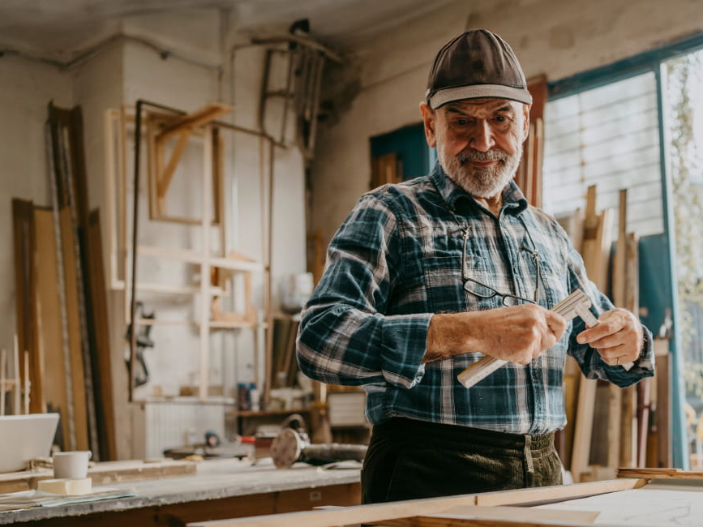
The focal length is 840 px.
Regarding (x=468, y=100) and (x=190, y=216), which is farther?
(x=190, y=216)

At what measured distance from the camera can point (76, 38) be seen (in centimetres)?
634

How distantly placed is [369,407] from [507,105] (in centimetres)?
68

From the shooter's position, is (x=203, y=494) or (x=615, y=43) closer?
(x=203, y=494)

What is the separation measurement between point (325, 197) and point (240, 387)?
1800mm

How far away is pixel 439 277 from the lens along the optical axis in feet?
5.31

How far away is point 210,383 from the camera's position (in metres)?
6.16

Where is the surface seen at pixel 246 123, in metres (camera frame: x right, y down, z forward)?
(-0.80, -1.08, 6.60)

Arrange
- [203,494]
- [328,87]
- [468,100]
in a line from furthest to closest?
1. [328,87]
2. [203,494]
3. [468,100]

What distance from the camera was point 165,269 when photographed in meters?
5.99

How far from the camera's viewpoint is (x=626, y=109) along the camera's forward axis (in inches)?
200

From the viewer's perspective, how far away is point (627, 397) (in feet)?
14.8

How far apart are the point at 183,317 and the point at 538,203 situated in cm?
268

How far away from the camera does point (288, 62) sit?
22.3ft

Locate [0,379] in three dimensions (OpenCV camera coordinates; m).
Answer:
(-2.36, 0.79, 5.89)

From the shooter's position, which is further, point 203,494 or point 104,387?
point 104,387

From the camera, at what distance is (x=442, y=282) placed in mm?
1613

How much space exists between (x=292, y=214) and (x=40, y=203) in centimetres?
186

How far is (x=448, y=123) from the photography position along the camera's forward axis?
5.75 feet

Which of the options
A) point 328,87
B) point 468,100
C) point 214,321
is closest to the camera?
point 468,100

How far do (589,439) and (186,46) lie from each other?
4021 mm

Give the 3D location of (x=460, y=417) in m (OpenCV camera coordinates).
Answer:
(0.20, 0.28, 1.53)

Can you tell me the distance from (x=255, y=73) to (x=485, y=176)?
5235mm
